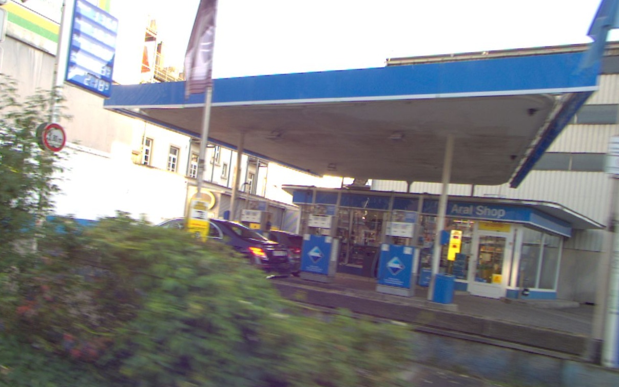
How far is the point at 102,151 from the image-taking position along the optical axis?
24720 millimetres

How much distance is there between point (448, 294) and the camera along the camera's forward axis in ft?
39.2

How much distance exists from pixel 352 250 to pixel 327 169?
433 centimetres

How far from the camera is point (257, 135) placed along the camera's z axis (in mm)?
15147

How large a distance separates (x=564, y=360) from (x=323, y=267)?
7700 mm

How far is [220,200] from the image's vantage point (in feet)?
97.8

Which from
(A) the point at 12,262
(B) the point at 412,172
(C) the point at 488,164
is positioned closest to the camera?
(A) the point at 12,262

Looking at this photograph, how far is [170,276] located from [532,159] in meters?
15.1

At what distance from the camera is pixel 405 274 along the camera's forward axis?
12.3 m

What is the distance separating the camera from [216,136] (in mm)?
15909

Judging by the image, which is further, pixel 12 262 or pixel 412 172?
pixel 412 172

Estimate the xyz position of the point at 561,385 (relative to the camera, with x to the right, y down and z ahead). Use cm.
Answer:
(279, 207, 587)

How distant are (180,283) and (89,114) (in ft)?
76.5

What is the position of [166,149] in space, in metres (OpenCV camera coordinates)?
(-10.39, -3.14, 36.15)

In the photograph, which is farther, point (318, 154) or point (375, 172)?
point (375, 172)

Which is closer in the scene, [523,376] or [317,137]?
[523,376]

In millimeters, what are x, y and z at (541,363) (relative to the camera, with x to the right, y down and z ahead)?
(2626, 1875, 6002)

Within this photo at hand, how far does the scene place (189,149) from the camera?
38503mm

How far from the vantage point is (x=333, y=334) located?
278 inches

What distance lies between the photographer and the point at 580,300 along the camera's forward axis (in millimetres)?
23741

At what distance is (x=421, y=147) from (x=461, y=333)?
854cm

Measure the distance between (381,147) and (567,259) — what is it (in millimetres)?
13834

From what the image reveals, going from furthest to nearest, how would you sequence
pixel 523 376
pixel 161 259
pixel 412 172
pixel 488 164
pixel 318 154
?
pixel 412 172 > pixel 318 154 > pixel 488 164 > pixel 523 376 > pixel 161 259
